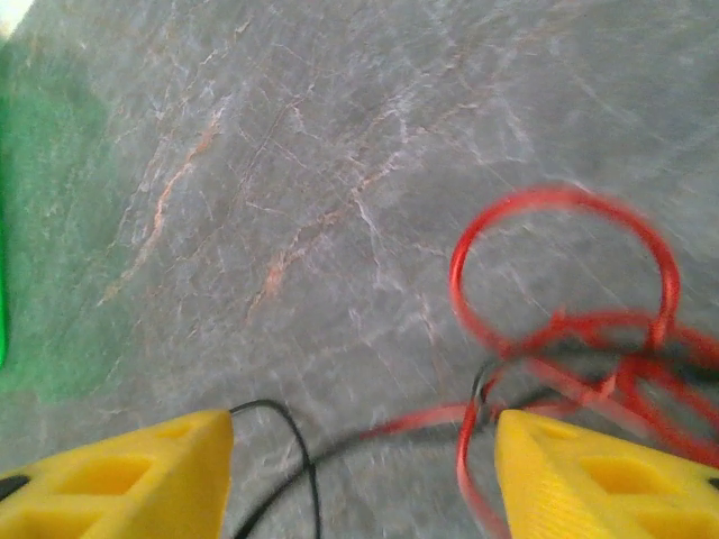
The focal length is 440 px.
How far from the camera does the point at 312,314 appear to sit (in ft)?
0.669

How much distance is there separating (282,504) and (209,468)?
15.2 centimetres

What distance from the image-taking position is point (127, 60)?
1.025 ft

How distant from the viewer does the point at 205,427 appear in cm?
8.0

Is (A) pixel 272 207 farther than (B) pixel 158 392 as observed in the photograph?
No

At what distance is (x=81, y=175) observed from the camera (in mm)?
347

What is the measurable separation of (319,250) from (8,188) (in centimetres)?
41.6

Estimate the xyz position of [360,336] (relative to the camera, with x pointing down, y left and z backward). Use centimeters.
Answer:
(3.0, 0.2, -18.9)

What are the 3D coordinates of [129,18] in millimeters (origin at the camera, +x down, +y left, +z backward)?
(-178, 169, -313)

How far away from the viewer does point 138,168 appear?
0.297 meters

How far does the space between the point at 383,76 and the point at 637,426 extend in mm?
159

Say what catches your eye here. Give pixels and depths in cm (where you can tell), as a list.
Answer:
- cables [584, 328]
- grey table [338, 147]: 19.9 cm
- black wire [275, 408]

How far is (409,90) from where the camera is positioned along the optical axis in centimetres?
18.0

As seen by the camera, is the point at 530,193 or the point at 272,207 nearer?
the point at 530,193

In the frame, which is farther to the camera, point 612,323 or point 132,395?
point 132,395

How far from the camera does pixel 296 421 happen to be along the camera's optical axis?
0.682 ft

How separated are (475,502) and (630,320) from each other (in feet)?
0.275

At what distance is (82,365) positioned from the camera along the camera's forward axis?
33.3 cm
